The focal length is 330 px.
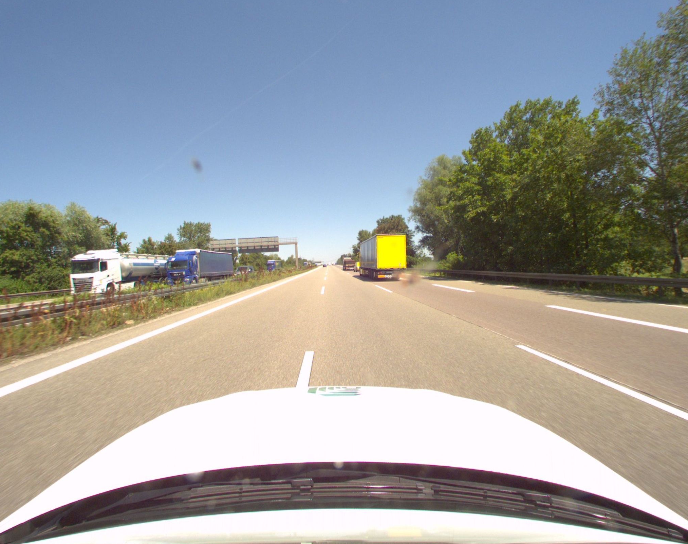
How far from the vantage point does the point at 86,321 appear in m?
8.62

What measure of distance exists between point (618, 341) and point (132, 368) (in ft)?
27.5

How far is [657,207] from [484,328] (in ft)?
45.2

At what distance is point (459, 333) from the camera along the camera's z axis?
7116mm

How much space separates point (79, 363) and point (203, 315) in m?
5.21

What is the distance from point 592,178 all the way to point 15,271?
4858 centimetres

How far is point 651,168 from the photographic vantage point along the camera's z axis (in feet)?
55.0

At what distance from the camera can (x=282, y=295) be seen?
17.4m

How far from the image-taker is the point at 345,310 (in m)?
11.0

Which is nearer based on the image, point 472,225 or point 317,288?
point 317,288

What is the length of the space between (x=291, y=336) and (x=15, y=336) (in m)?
5.47

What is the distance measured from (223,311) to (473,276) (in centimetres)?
2467

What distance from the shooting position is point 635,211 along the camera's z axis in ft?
58.5

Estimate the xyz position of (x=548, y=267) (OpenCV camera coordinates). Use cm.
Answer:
(1219, -30, 2027)

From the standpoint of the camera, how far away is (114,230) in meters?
44.8

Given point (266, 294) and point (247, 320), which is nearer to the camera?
point (247, 320)

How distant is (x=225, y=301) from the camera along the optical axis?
14.8 metres

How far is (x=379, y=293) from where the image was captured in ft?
55.5

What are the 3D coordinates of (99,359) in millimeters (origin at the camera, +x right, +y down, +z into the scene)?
(-4308, 1514, 5650)

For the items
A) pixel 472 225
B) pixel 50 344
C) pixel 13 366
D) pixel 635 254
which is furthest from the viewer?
pixel 472 225

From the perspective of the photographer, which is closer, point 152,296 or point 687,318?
point 687,318

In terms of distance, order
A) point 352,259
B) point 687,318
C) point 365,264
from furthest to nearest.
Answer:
point 352,259, point 365,264, point 687,318

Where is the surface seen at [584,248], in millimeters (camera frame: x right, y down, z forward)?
(13537, -1308, 19205)
